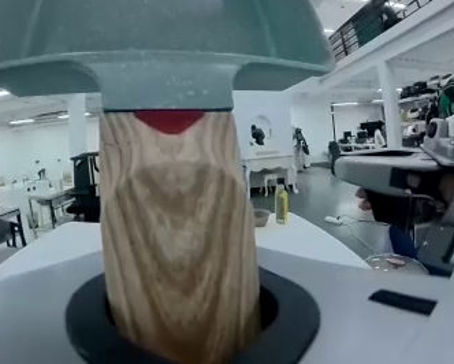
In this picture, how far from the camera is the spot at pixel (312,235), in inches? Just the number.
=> 32.1
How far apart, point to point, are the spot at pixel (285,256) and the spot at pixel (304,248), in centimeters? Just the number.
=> 9.0
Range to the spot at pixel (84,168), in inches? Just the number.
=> 101.8
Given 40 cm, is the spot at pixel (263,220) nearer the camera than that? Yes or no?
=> no
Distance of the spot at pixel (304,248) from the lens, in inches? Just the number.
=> 29.2
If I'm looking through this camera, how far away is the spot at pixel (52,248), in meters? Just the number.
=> 0.690
